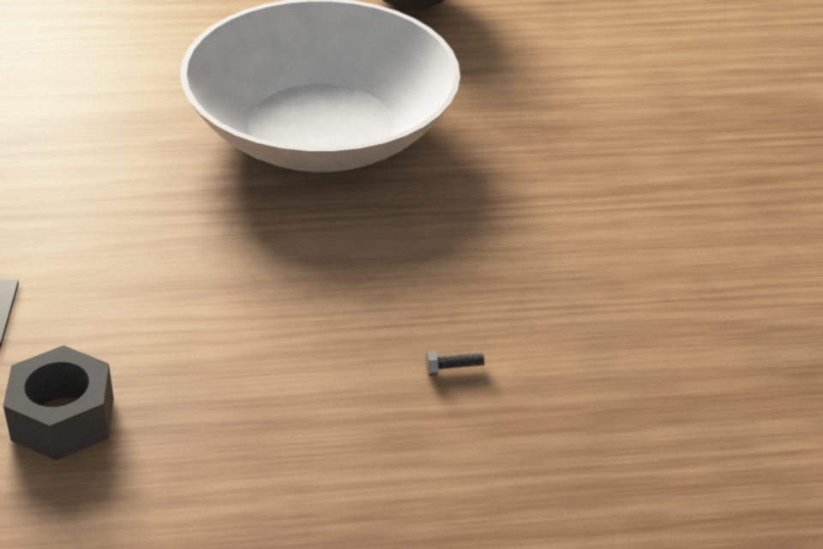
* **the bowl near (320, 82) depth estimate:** 75.4 centimeters
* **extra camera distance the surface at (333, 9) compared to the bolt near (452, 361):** 16.1 centimeters
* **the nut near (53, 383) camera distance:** 57.3 centimeters
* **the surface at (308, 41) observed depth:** 75.7 centimeters
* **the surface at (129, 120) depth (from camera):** 72.9 centimeters
